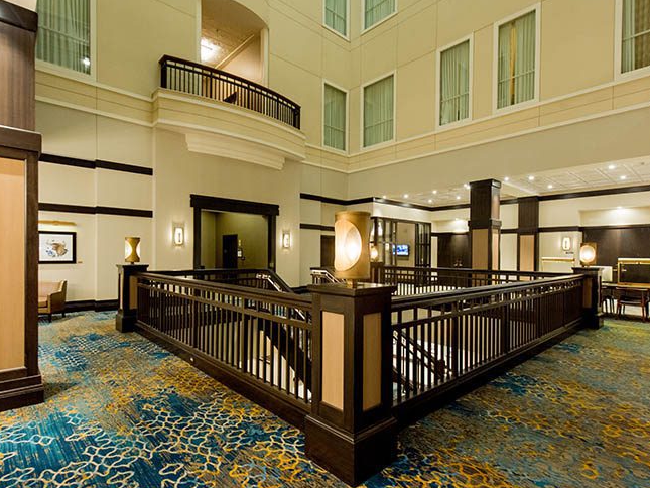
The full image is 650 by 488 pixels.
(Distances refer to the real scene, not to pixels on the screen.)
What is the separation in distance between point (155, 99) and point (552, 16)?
8857 mm

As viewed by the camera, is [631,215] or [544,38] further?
[631,215]

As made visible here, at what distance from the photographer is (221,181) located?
28.8 ft

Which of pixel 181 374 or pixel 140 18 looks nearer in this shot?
pixel 181 374

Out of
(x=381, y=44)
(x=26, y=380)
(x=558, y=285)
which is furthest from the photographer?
(x=381, y=44)

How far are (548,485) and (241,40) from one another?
12212 mm

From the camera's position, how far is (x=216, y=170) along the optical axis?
8666 millimetres

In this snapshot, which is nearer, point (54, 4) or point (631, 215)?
point (54, 4)

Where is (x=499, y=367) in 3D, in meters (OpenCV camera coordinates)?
(1.83, 1.30, 3.82)

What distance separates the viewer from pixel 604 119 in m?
7.34

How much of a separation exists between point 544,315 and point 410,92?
7.70 m

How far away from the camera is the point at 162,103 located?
751 centimetres

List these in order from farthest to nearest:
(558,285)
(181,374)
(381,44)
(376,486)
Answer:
(381,44) → (558,285) → (181,374) → (376,486)

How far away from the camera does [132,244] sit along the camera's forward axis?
5689mm

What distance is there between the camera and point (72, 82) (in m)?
6.90

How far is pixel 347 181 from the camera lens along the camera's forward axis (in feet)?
41.1

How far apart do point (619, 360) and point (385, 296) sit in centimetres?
411

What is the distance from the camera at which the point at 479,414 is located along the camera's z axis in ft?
9.51

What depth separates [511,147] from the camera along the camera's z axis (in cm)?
857

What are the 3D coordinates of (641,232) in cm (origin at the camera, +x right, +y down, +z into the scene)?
(981, -35, 1158)

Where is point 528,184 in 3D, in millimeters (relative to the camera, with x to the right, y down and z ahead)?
(5872, -1736, 10618)

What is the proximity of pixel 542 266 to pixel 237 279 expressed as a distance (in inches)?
433

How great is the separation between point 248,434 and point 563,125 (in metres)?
8.65
